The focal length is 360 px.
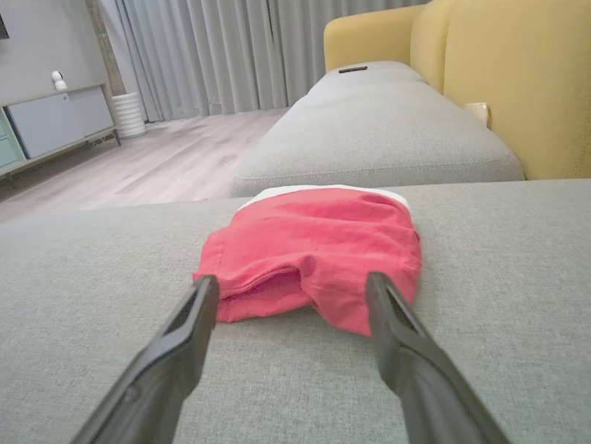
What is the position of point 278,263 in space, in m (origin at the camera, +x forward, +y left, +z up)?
(0.226, 0.011, -0.026)

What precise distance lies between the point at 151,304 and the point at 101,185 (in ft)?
6.85

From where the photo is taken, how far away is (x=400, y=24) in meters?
2.63

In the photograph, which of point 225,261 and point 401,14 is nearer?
point 225,261

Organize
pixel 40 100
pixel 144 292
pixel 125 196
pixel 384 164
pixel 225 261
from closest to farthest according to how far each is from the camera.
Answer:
pixel 225 261 < pixel 144 292 < pixel 384 164 < pixel 125 196 < pixel 40 100

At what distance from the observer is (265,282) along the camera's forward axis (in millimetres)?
237

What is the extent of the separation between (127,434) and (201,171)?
213.3cm

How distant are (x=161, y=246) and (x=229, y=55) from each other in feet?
12.71

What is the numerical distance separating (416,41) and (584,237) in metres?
2.39

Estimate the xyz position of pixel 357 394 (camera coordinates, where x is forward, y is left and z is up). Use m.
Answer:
(0.192, -0.034, -0.094)

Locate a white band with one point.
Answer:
(326, 188)

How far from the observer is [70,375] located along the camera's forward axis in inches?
9.09

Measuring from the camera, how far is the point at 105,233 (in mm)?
438

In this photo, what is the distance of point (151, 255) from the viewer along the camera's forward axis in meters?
0.36

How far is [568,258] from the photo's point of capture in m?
0.28

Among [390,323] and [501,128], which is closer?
[390,323]

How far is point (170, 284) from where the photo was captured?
0.30 metres

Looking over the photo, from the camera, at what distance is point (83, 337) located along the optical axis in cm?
26.1
